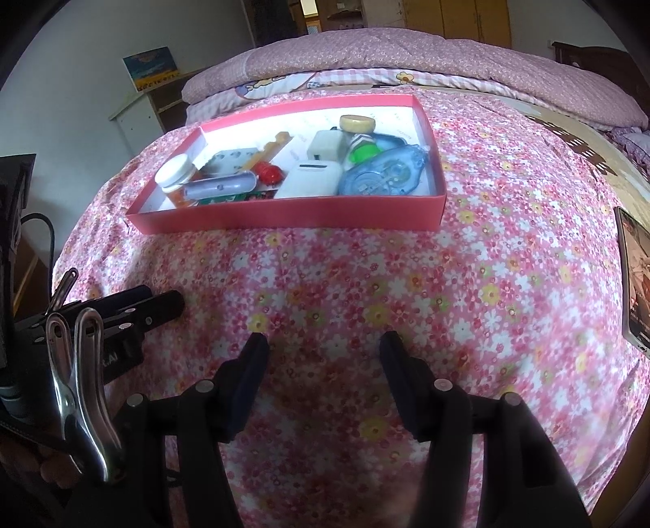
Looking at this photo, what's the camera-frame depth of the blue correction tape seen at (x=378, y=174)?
Somewhere near 15.8cm.
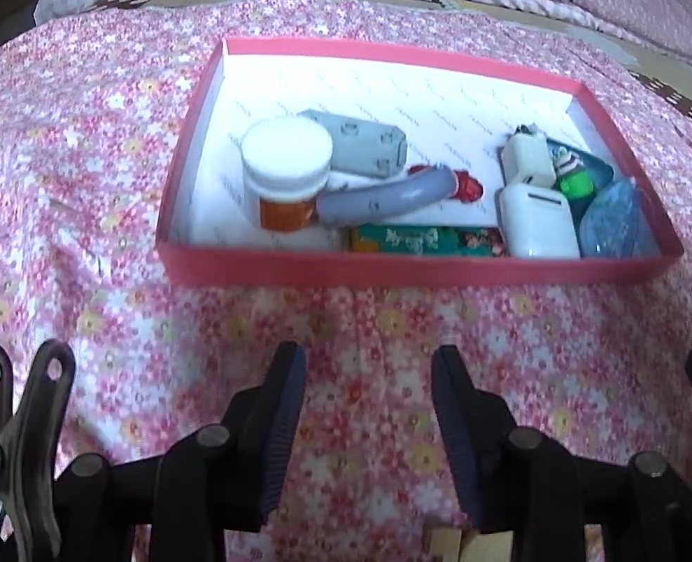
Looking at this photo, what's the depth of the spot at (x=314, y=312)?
Somewhere near 18.7cm.
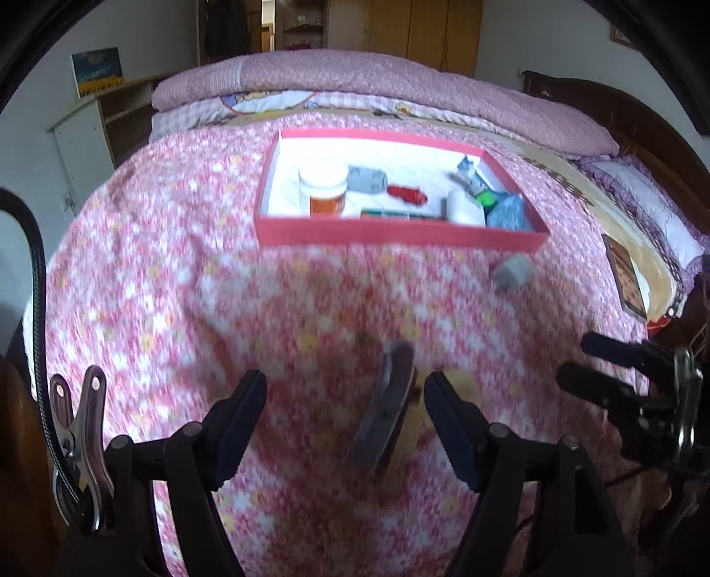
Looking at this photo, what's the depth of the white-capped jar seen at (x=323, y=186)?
Somewhere near 19.7cm.
